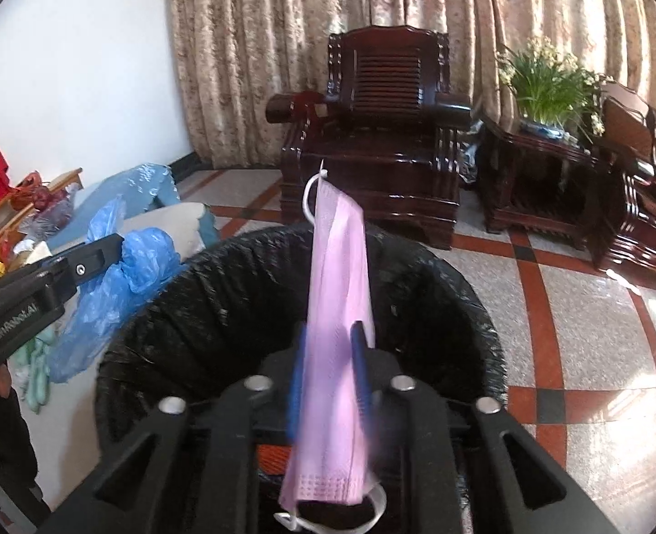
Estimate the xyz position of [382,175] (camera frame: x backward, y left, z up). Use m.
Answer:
(-1.018, -0.210, 0.350)

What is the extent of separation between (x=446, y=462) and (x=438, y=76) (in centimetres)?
160.6

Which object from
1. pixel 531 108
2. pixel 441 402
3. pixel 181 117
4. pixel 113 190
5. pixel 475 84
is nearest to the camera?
pixel 441 402

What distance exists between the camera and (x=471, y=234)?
114.6 cm

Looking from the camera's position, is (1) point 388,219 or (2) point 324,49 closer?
(1) point 388,219

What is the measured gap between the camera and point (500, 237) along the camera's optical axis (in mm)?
1118

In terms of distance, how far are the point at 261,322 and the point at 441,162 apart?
2.909ft

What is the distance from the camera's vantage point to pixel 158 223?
0.44m

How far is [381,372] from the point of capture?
0.09 metres

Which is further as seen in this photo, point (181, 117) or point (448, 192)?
point (181, 117)

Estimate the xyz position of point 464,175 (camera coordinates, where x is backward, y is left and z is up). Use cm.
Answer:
(-143.7, -79.6, 53.1)

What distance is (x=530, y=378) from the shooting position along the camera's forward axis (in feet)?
1.95

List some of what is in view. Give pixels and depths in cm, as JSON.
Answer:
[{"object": "pink mask", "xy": [338, 310], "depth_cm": 12.7}]

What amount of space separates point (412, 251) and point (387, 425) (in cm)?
20.6

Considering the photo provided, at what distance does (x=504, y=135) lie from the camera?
88.5cm

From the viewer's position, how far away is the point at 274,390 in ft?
0.25

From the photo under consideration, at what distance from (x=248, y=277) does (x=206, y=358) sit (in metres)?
0.11

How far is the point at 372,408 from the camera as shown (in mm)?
75
